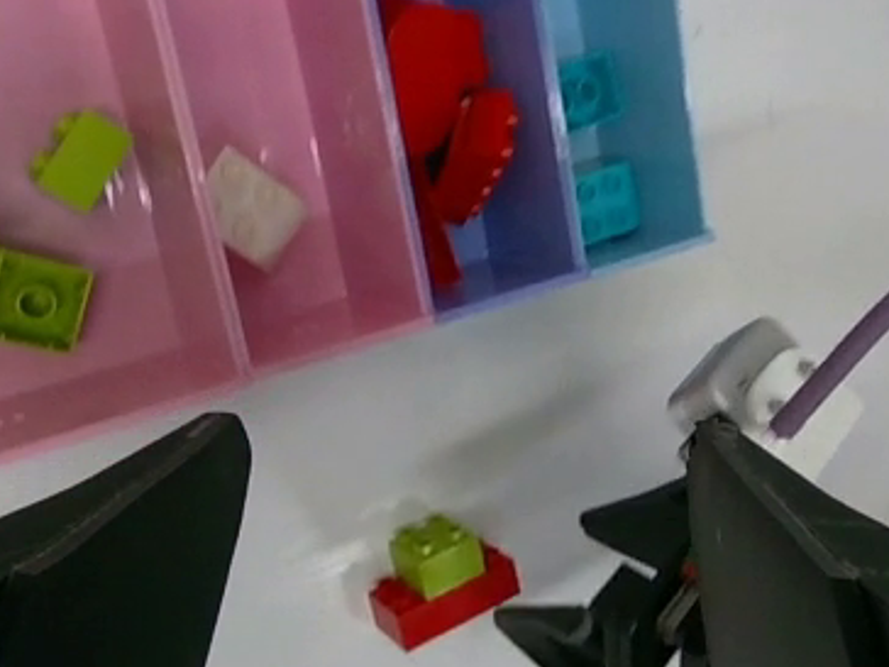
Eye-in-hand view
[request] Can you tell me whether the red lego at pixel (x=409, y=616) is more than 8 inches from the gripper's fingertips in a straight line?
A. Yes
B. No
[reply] A.
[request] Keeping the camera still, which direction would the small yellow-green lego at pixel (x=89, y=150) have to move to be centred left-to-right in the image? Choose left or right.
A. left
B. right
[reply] B.
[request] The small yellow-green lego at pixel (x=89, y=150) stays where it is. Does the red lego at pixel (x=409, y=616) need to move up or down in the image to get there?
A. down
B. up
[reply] B.
